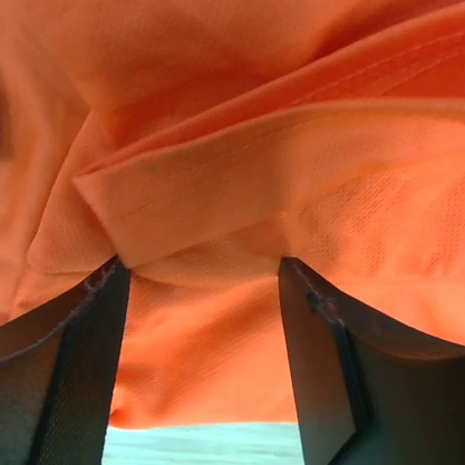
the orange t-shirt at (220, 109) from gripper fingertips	5.5 centimeters.
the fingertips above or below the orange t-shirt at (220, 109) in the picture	Below.
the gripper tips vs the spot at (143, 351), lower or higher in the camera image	Higher.
